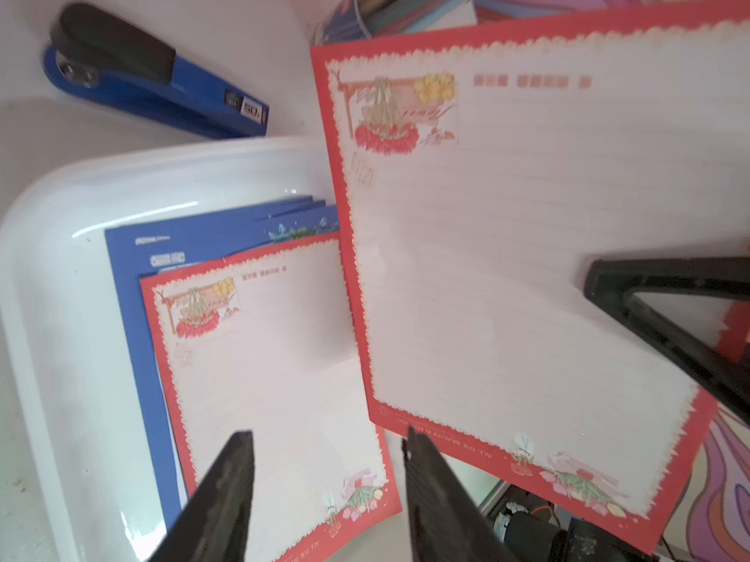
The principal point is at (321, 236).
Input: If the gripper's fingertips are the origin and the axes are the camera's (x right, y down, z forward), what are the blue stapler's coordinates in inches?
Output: (-4.5, -5.9, 6.2)
